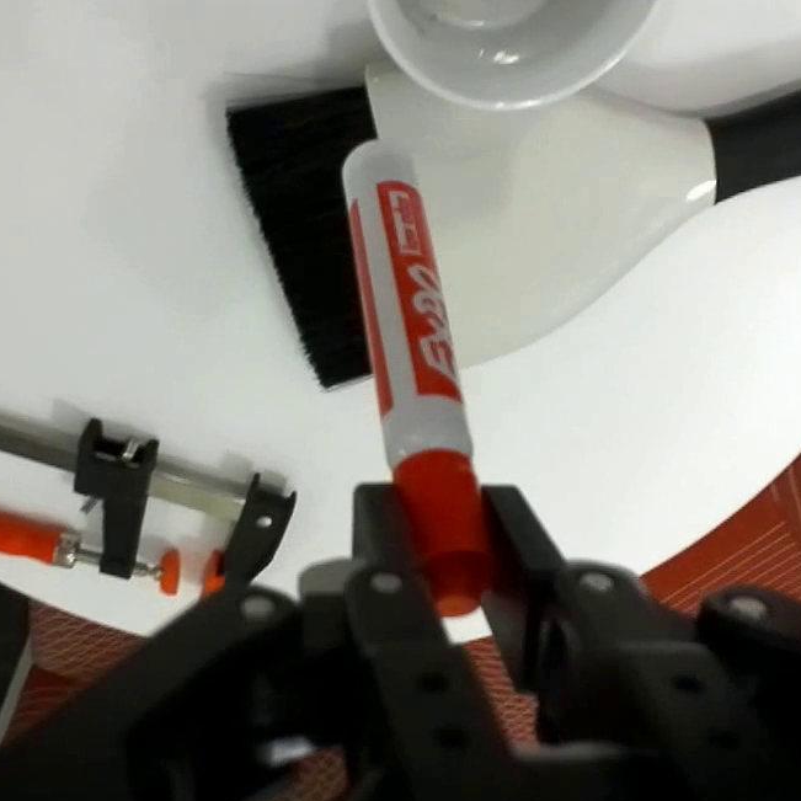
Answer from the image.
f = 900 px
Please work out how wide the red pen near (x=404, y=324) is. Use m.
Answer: 0.016 metres
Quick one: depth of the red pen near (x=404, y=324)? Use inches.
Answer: 7.3 inches
